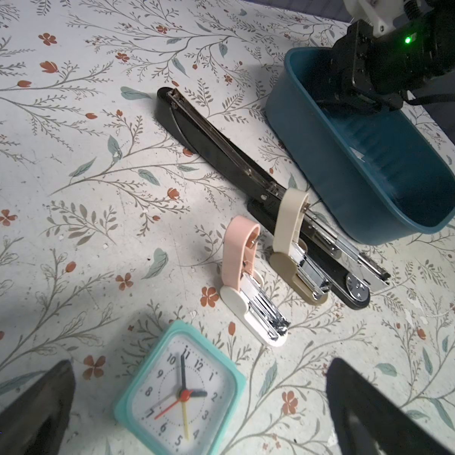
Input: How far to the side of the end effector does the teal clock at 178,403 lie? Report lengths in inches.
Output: 0.5 inches to the left
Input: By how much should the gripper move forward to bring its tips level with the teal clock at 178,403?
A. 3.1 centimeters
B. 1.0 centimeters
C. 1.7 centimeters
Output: A. 3.1 centimeters
